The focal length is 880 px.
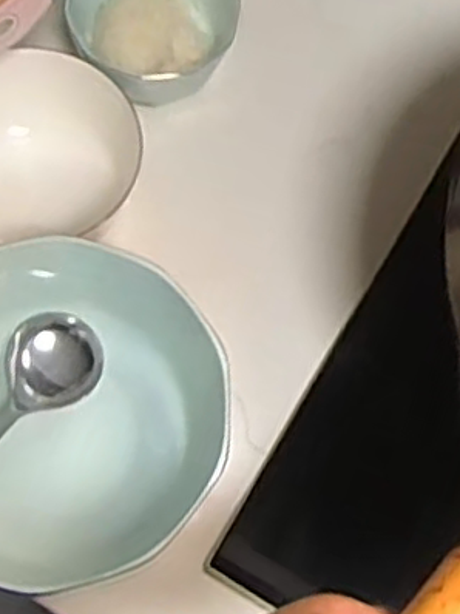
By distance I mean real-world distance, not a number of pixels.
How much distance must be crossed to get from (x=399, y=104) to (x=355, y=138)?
46 millimetres

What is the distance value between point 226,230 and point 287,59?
0.164 metres

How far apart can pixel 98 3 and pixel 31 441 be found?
33.5 centimetres

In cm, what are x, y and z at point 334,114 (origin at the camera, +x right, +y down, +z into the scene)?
(8.2, -15.2, 70.1)

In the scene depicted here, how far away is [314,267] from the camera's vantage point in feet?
2.129

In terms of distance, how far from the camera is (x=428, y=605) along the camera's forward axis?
367mm

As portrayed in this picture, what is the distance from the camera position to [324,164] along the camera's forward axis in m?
0.686

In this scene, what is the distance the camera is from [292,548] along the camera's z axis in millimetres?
544

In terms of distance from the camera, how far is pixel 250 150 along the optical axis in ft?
2.229

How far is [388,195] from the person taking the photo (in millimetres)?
677

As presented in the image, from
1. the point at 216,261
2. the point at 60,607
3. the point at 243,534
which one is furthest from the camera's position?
the point at 216,261

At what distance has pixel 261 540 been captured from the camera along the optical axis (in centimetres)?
55.8

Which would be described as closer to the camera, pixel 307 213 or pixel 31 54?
pixel 31 54

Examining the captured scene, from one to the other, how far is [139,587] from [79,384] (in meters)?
0.131

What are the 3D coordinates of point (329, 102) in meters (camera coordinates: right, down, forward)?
(0.078, -0.162, 0.704)

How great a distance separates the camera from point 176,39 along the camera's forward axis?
2.161ft

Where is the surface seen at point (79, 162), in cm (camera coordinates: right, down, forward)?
(-11.0, -10.5, 63.3)

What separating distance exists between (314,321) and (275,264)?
0.052m

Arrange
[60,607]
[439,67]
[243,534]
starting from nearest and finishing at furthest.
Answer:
[60,607] < [243,534] < [439,67]

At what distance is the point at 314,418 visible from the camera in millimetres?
584

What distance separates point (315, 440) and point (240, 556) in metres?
0.088

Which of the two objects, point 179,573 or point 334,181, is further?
point 334,181

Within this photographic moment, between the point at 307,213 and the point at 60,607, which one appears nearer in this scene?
the point at 60,607
